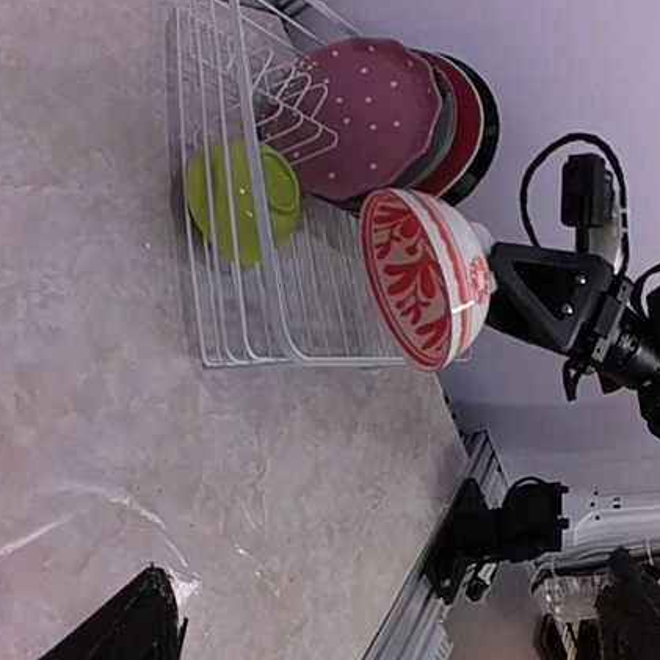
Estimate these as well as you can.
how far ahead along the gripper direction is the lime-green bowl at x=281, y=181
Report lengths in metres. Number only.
0.401
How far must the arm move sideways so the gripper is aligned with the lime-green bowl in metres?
left by 0.082
